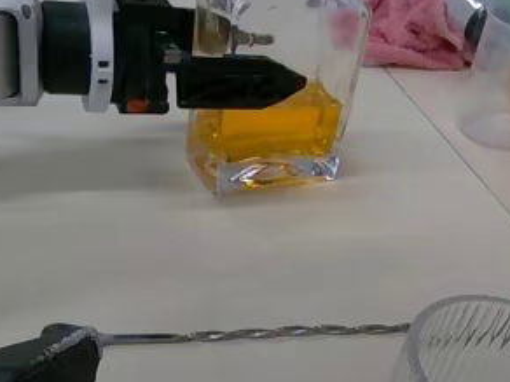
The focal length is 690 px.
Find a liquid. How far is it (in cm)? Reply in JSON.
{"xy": [276, 145], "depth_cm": 42.0}
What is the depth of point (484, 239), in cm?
43.5
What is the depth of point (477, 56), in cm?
51.8
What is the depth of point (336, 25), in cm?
38.5
